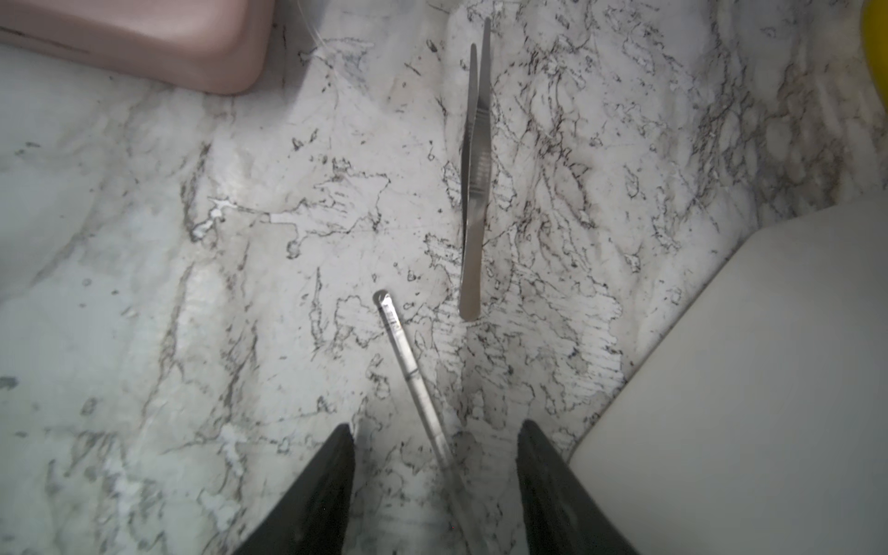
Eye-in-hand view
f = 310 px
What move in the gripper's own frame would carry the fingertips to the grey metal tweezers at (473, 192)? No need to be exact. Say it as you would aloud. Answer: right by twenty millimetres; up by fifty-four millimetres; forward by seventy-one millimetres
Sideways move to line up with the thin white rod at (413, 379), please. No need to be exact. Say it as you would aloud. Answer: left by five millimetres
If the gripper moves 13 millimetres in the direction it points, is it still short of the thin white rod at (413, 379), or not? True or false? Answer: true
